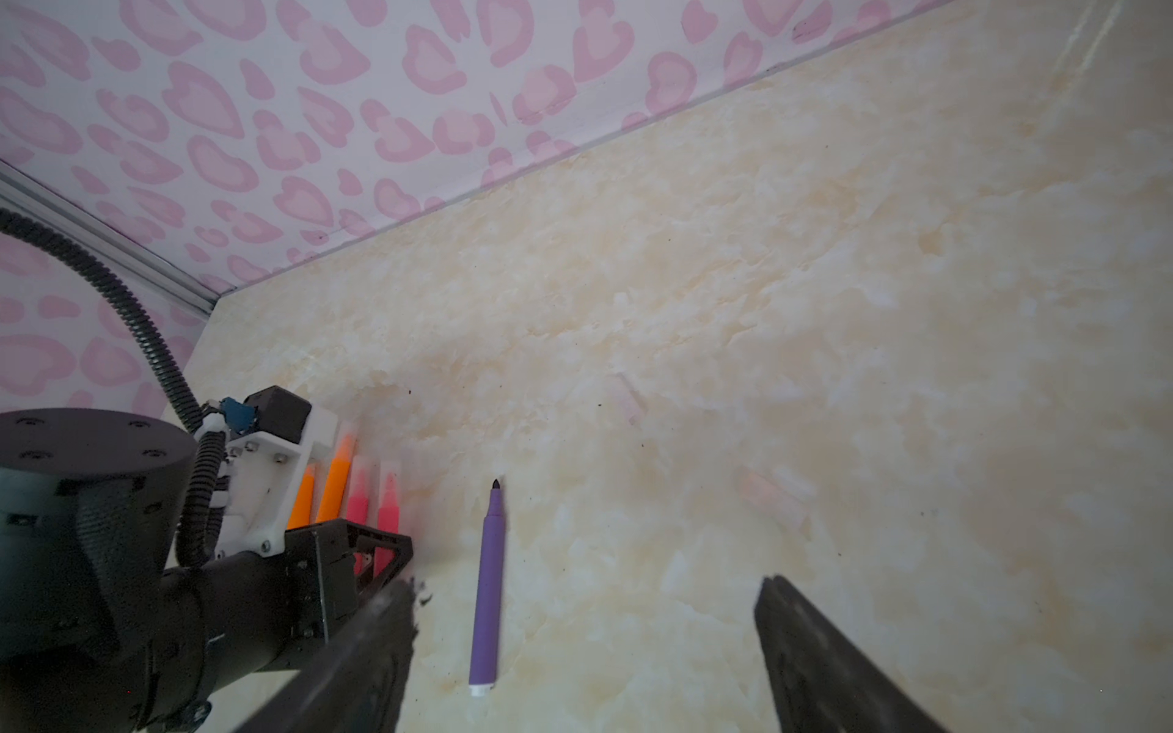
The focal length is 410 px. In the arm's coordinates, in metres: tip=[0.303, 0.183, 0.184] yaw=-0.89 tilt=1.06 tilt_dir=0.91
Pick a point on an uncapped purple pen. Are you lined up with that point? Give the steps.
Uncapped purple pen: pixel (487, 590)
Spot straight below the gripper: (696, 621)
Gap right in the picture ≈ -0.132 m
Gap up in the picture ≈ 0.020 m
Picture right, in the arm's axes = (cos(yaw), sin(yaw)) = (cos(-0.89), sin(-0.89)) = (0.629, -0.777)
Picture up, in the arm's axes = (-sin(yaw), cos(yaw)) = (0.777, 0.629)
Move = gap right × picture right + gap up × picture up = -0.132 × (0.629, -0.777) + 0.020 × (0.777, 0.629) = (-0.067, 0.115) m
New position = tip + move = (0.303, 0.183) + (-0.067, 0.115) = (0.236, 0.298) m
Distance to move = √((-0.067)² + 0.115²) = 0.133 m
Lined up (within 0.02 m)? 0.133 ≥ 0.02, so no
